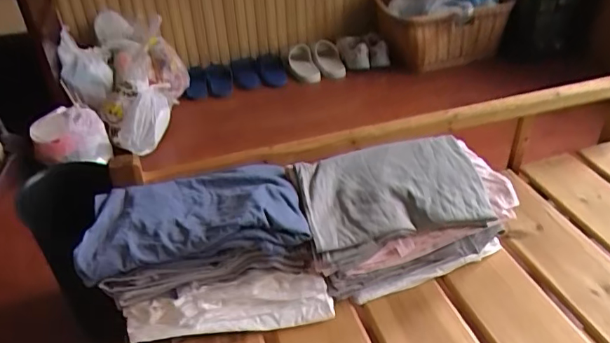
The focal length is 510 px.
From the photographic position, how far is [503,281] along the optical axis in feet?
2.364

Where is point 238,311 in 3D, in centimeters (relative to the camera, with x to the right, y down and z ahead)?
(-8.5, 17.8, 64.5)

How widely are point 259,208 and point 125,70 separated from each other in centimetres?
152.1

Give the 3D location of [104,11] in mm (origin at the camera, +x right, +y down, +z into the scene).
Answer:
(-808, -645, 2038)

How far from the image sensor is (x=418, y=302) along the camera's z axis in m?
0.690

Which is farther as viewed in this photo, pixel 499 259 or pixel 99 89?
pixel 99 89

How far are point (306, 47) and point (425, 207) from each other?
186.2 cm

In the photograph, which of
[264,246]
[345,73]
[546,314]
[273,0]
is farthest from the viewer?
[345,73]

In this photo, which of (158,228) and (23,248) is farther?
(23,248)

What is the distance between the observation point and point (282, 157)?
0.794m

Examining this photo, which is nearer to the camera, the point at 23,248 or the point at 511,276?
the point at 511,276

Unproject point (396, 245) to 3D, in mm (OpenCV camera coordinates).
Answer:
(120, 97, 662)

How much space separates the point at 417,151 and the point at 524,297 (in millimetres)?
249

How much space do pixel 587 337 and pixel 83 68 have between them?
5.361ft

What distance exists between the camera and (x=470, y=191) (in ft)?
2.235

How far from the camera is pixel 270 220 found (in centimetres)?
60.9

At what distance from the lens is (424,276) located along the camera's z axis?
0.721 m

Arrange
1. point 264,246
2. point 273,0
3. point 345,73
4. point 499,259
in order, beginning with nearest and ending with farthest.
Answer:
1. point 264,246
2. point 499,259
3. point 273,0
4. point 345,73

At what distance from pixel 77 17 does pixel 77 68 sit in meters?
0.390

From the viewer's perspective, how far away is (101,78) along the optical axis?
5.668ft

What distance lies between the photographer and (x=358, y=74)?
2.188m

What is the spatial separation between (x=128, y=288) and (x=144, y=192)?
0.451 ft

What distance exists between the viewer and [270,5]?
172.5 centimetres
